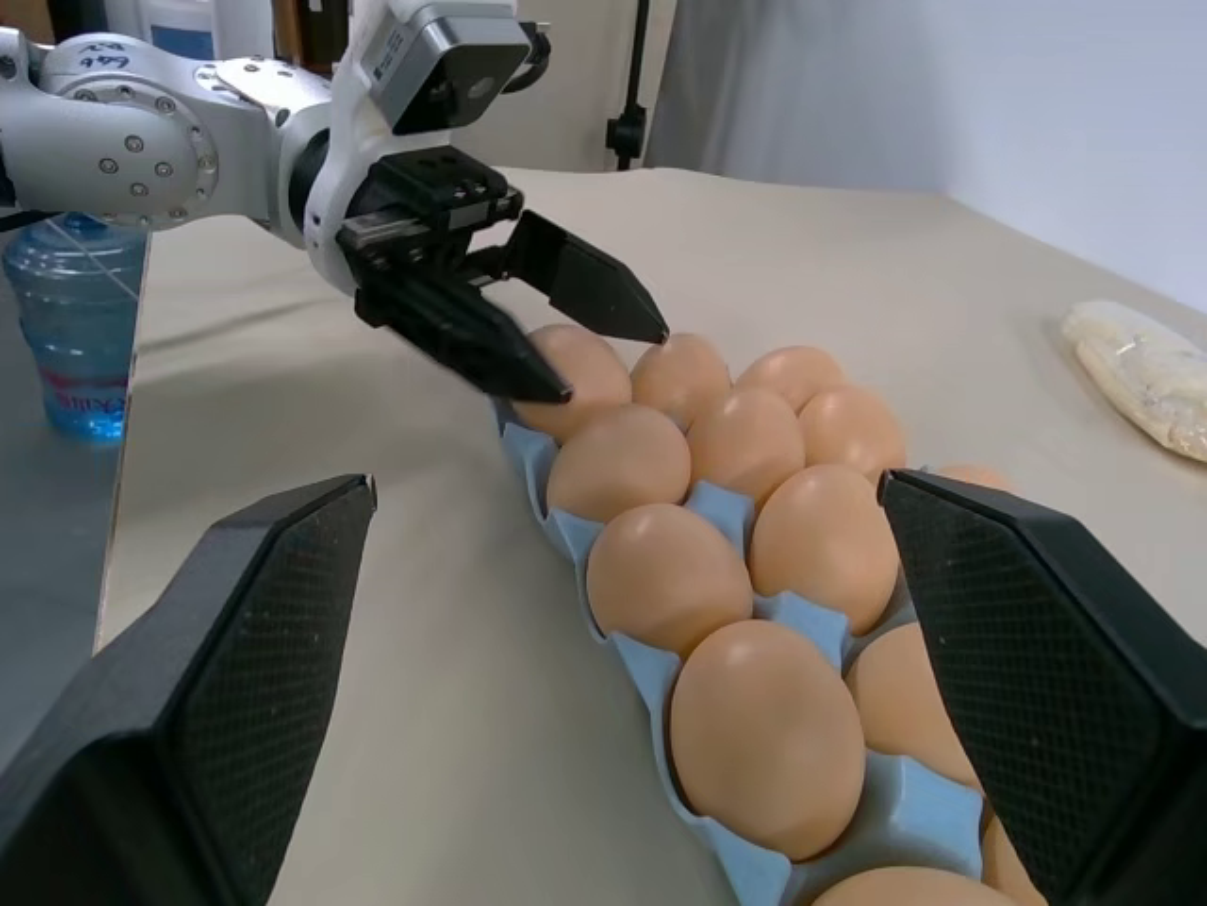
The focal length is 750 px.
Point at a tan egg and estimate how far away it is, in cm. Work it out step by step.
Position in the image: (668, 580)
Edge pixels: (596, 619), (727, 540)
Apparent size = √((727 - 596)² + (619 - 540)²) = 153 px
True size ≈ 4.1 cm
Depth = focal length × true size / apparent size = 750 × 4.1 / 153 = 20.1 cm
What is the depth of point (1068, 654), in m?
0.065
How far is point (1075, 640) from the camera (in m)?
0.064
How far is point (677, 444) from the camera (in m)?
0.236
